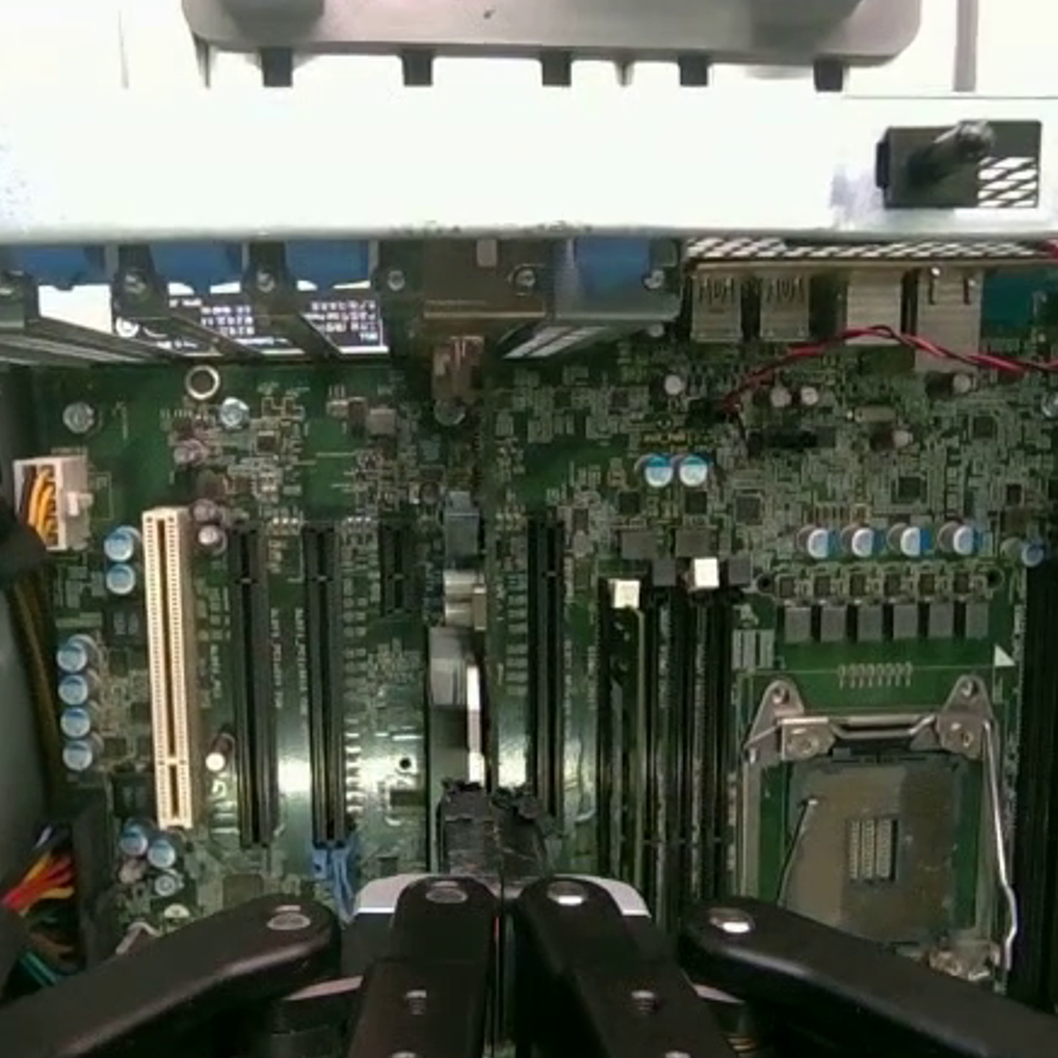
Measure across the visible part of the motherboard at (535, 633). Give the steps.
Actual size ≈ 27.3 cm
Edges: (63, 641), (1031, 625)
Size in the image = √((1031 - 63)² + (641 - 625)²) = 968 px
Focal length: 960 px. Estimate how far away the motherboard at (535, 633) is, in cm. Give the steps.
Depth = focal length × actual size / size in the image = 960 × 27.3 / 968 = 27.1 cm
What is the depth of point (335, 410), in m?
0.26
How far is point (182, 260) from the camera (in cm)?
13.7
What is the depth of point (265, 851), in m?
0.27
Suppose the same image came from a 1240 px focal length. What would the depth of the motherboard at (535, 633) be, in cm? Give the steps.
Depth = focal length × actual size / size in the image = 1240 × 27.3 / 968 = 35.0 cm
